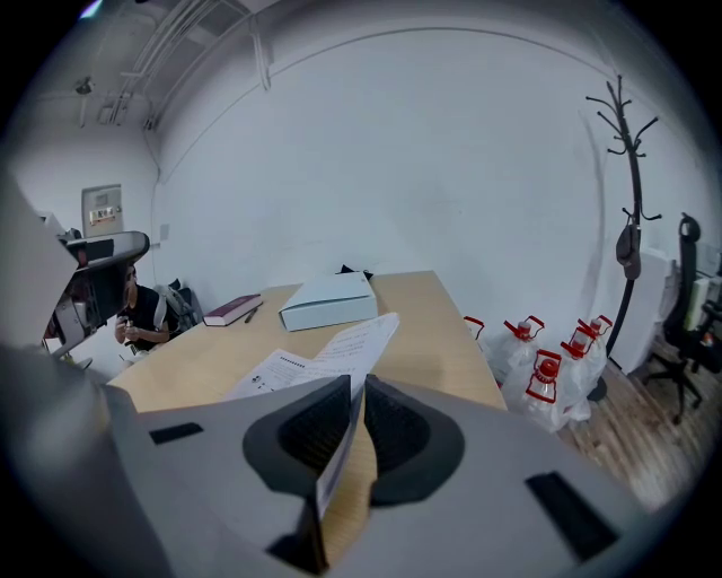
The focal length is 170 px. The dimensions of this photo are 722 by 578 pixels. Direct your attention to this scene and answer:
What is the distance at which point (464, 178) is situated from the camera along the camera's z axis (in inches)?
22.17

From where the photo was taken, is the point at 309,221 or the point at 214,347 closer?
the point at 214,347

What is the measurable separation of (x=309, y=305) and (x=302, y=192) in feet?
2.18

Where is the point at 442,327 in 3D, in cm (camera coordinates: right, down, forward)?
(16.9, 7.4, 32.4)

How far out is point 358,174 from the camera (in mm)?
668

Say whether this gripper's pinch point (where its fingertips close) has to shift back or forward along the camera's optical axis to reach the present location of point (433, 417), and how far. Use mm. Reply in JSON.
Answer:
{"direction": "back", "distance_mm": 50}

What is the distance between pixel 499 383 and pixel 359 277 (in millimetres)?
756

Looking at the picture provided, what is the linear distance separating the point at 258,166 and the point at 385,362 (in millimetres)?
1144

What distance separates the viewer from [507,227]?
0.58m

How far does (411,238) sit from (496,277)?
44.2 cm

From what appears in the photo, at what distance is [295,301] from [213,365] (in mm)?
255

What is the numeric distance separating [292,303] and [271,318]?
17.5 centimetres

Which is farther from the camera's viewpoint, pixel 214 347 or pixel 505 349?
pixel 505 349

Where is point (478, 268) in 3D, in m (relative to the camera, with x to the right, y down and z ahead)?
(0.535, -0.107, 0.674)

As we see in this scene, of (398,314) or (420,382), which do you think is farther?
(398,314)

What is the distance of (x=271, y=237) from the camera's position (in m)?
0.90

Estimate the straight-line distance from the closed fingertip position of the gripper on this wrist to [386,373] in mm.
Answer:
160

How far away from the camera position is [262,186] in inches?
31.38

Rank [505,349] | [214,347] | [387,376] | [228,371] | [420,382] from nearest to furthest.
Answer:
[420,382] → [387,376] → [228,371] → [214,347] → [505,349]

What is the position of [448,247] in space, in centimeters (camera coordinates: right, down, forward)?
(38.6, -19.3, 68.3)

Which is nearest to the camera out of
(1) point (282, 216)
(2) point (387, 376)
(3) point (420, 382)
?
(3) point (420, 382)

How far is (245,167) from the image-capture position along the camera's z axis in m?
0.77

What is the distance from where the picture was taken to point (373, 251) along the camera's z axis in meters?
0.78

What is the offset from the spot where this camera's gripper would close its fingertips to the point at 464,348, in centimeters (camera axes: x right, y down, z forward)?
(18.3, 4.2, 14.7)

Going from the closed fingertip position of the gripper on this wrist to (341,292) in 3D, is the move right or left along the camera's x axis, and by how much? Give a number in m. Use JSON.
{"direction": "left", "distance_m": 0.042}

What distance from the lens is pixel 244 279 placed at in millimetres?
1053

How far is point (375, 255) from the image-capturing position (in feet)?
2.58
